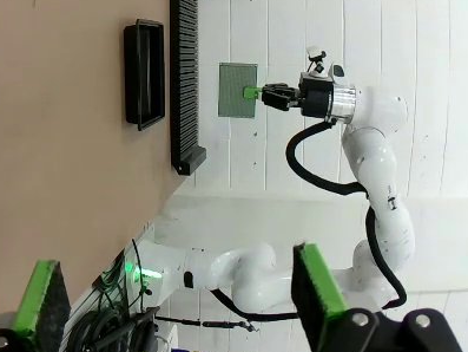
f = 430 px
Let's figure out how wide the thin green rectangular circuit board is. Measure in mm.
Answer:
About 71 mm
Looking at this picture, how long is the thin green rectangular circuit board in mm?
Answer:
About 115 mm
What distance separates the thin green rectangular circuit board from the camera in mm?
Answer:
About 886 mm
